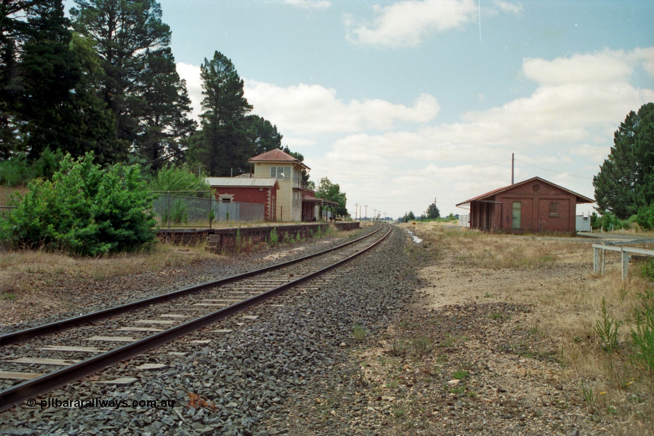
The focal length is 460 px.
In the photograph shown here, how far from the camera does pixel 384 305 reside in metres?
9.35

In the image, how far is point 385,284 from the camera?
12.0 m

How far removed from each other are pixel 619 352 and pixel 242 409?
13.9 ft

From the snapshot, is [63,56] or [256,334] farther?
[63,56]

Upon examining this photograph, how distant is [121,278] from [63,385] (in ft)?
24.8

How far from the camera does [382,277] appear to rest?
13297 millimetres

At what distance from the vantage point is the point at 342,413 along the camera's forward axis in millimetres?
4270

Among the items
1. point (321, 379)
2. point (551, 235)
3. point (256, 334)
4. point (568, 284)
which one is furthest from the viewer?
point (551, 235)

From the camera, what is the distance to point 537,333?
6.39 metres

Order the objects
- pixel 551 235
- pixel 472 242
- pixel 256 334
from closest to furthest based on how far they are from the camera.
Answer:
1. pixel 256 334
2. pixel 472 242
3. pixel 551 235

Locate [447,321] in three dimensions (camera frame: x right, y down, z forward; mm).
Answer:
(2044, 1754, 7746)

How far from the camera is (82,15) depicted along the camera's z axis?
4284 centimetres

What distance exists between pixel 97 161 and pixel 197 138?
2629 cm

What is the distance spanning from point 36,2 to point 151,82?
668 inches

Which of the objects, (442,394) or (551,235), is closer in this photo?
(442,394)

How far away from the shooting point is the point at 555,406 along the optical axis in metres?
4.11

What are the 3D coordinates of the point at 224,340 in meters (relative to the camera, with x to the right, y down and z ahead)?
(-1.33, 1.59, 5.96)

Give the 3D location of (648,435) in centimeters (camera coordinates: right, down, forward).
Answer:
(232, 157, 331)

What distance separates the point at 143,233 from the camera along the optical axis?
48.3 feet

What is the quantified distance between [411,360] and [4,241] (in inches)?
468

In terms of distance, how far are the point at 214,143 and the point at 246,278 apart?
170 ft

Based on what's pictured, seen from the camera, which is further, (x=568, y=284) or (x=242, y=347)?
(x=568, y=284)

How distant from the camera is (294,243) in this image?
26688 millimetres
